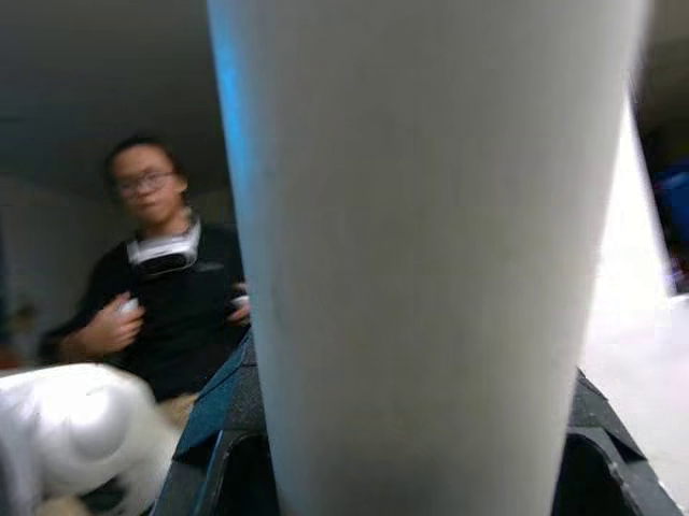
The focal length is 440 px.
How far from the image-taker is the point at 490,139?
1.80 inches

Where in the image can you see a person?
(162, 290)

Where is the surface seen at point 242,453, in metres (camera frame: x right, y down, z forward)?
(-0.015, 0.028, 0.061)

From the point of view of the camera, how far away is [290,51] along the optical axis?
0.047 m

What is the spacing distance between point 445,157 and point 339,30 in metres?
0.017

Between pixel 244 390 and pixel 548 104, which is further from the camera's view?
pixel 244 390

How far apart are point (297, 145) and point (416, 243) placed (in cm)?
1.7

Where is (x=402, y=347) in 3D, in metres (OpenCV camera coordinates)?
(0.007, 0.011, 0.052)

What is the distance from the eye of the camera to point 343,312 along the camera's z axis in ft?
0.170

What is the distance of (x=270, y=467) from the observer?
64 mm

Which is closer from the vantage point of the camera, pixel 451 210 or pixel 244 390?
pixel 451 210

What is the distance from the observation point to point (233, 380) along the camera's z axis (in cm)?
7.6

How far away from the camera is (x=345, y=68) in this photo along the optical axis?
0.045 m

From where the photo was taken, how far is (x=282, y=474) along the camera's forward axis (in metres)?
0.061

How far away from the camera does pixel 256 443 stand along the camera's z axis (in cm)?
6.2
